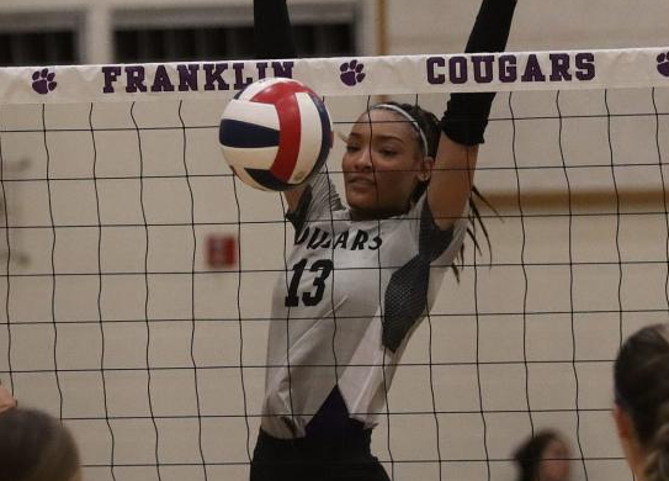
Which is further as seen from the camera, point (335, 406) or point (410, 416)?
point (410, 416)

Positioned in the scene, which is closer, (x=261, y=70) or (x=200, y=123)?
(x=261, y=70)

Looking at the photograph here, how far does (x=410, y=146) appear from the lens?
8.73m

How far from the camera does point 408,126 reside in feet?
28.7

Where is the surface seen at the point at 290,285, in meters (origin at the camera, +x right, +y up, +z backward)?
(-0.13, -0.13, -8.64)

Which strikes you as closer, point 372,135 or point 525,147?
point 372,135

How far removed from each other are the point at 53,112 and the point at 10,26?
83 cm

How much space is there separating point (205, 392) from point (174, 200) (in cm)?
98

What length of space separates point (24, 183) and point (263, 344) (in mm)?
1626

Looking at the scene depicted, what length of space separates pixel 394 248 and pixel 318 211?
409mm

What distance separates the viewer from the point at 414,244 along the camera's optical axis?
28.4 feet

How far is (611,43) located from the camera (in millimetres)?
15275

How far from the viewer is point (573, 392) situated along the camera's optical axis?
49.9 feet

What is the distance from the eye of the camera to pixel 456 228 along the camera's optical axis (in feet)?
28.2

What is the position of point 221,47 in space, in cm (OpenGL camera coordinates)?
(-59, 100, -1587)

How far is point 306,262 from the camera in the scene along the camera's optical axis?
8671 mm

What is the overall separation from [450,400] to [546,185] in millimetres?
1176

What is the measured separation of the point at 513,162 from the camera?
15068 millimetres

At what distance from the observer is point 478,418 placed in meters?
15.4

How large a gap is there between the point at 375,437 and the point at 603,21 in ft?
7.88

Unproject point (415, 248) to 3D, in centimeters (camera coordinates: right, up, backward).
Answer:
(23, -2, -866)
